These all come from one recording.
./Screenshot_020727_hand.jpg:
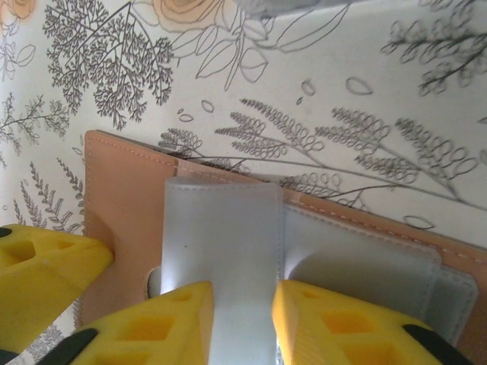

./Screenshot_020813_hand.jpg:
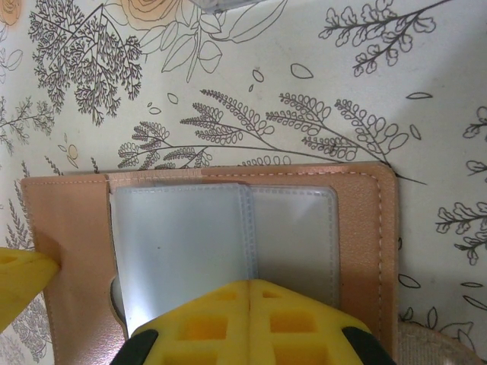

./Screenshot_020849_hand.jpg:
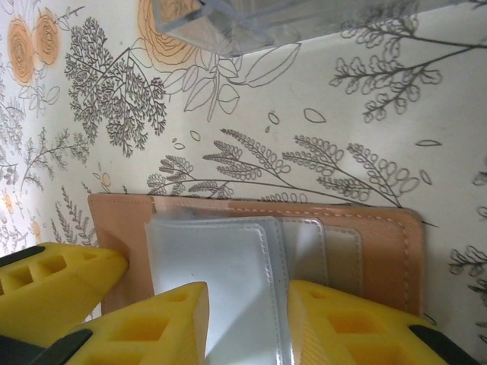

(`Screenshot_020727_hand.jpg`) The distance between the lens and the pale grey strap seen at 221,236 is 9.3 centimetres.
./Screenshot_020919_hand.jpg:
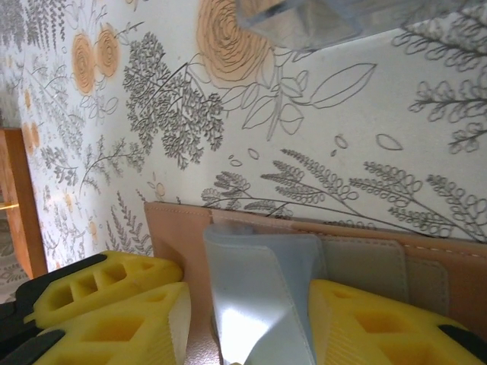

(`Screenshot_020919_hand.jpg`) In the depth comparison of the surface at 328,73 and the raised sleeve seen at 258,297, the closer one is the surface at 328,73.
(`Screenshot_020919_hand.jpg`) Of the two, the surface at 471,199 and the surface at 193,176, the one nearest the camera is the surface at 471,199.
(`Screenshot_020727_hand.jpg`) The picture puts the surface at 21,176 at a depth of 17.5 centimetres.
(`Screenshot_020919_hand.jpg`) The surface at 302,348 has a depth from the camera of 10.8 centimetres.
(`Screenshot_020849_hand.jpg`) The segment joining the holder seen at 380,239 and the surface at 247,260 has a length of 4.4 centimetres.
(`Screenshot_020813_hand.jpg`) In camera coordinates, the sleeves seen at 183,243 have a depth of 10.0 centimetres.
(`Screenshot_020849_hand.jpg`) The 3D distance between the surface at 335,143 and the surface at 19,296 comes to 13.5 centimetres.
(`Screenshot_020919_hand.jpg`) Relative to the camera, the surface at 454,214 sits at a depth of 7.0 centimetres.
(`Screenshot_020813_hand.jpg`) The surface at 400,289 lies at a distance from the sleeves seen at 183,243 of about 6.6 centimetres.
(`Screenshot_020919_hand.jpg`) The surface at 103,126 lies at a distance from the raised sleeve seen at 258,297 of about 15.5 centimetres.
